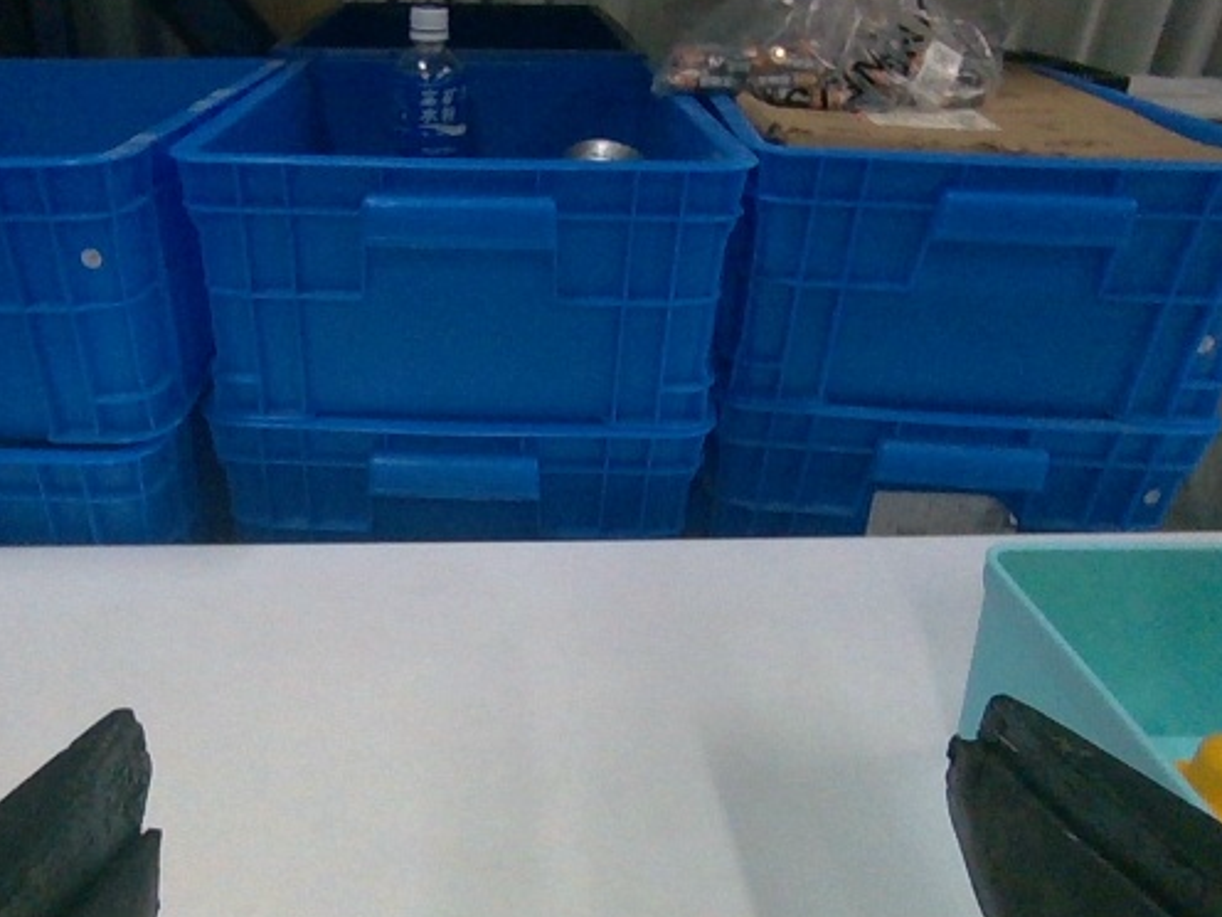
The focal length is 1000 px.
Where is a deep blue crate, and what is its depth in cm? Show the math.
Location: (516, 282)
Endpoints: (203, 239), (725, 239)
Apparent span = 725 − 203 = 522 px
True span ≈ 28.9 cm
Distance from the camera = focal length × true span / apparent span = 1000 × 28.9 / 522 = 55.4 cm
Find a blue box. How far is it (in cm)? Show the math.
Location: (309, 479)
Endpoints: (225, 472), (688, 488)
Apparent span = √((688 − 225)² + (488 − 472)²) = 463 px
True span ≈ 29.3 cm
Distance from the camera = focal length × true span / apparent span = 1000 × 29.3 / 463 = 63.3 cm
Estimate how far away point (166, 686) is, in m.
0.485
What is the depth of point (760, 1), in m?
0.740
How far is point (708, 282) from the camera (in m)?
0.566
